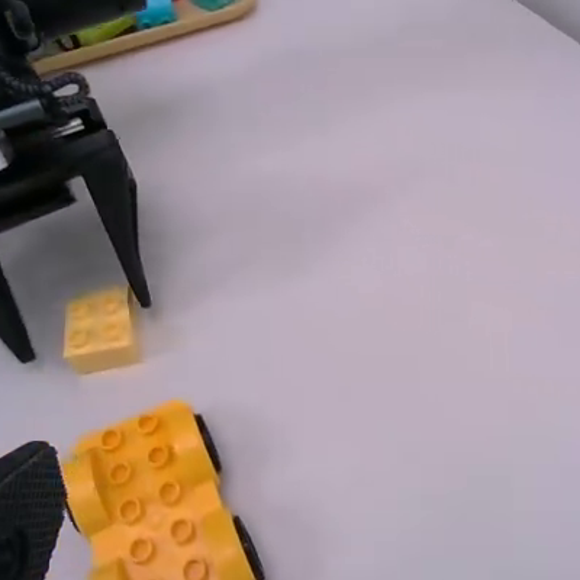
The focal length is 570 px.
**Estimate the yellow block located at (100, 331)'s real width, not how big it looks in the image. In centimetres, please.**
Approx. 3 centimetres

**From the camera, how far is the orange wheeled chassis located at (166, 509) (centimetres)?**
Approx. 22 centimetres

